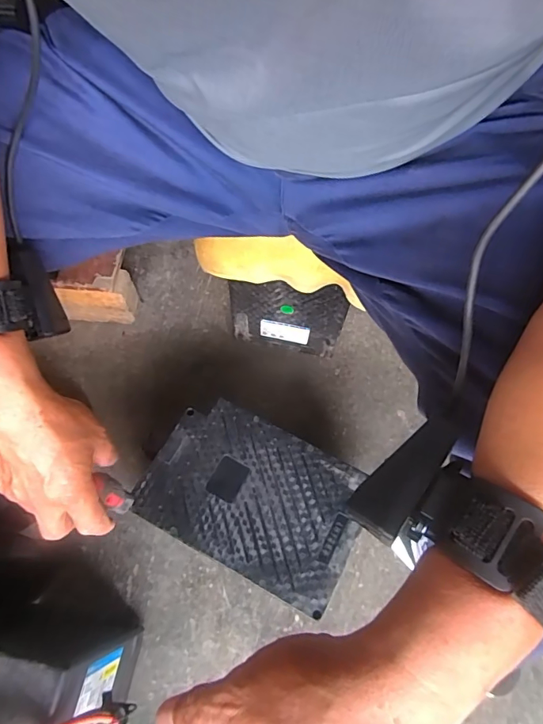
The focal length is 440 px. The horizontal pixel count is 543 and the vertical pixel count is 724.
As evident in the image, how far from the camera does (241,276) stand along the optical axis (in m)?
0.568

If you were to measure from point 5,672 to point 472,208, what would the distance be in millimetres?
513

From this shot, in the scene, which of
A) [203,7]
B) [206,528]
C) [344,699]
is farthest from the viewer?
[206,528]

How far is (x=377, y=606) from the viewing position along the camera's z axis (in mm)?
608

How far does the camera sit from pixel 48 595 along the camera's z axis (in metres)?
0.608

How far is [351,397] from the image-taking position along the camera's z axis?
0.745m

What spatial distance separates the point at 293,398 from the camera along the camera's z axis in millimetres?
748

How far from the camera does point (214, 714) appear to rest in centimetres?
18.1

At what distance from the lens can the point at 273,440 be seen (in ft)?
1.826

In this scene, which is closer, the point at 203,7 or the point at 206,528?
the point at 203,7

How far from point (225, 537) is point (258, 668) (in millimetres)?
335

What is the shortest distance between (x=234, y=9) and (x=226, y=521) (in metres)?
0.466

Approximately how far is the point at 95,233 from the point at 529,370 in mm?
357

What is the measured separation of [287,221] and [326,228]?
0.152 ft

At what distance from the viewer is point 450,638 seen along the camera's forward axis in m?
0.161

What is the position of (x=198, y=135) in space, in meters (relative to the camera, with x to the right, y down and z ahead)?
(-0.061, -0.189, 0.380)

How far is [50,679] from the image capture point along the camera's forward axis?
0.352 meters

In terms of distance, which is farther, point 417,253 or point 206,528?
point 206,528

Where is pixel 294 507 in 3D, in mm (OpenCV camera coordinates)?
(28, 176, 523)

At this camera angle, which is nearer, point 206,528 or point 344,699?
point 344,699

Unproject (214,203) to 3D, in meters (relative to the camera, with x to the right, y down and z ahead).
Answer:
(-0.053, -0.147, 0.418)

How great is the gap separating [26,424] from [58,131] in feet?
0.757

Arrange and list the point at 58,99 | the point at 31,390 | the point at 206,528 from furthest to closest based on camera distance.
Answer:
the point at 206,528, the point at 58,99, the point at 31,390
